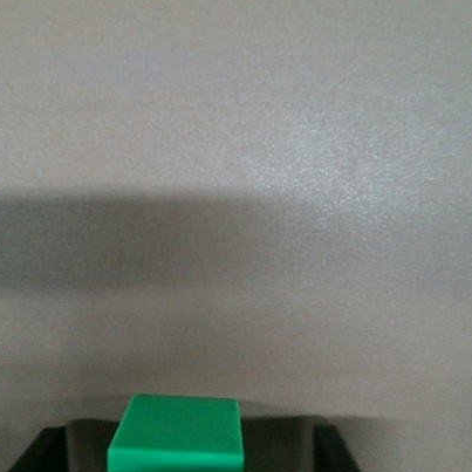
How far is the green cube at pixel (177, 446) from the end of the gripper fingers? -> 2.0 in.
